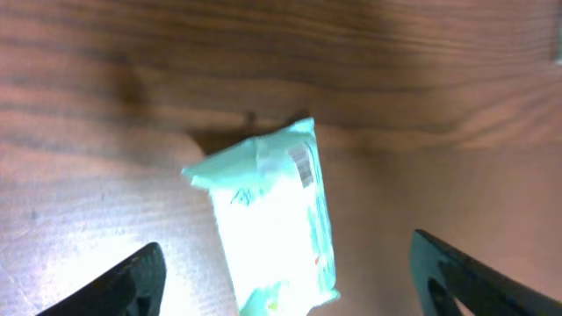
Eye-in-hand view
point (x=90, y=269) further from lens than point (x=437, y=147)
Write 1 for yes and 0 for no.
0
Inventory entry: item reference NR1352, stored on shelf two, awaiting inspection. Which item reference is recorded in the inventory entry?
NR1352
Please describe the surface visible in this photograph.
The surface is brown and streaked, with the appearance of wood.
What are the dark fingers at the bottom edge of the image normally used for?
They are normally used for grasping and holding objects.
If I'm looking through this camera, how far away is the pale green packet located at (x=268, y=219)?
Roughly 147 mm from the viewpoint.
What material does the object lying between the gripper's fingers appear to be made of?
It appears to be made of thin, glossy plastic film.
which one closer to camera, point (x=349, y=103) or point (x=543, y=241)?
point (x=349, y=103)
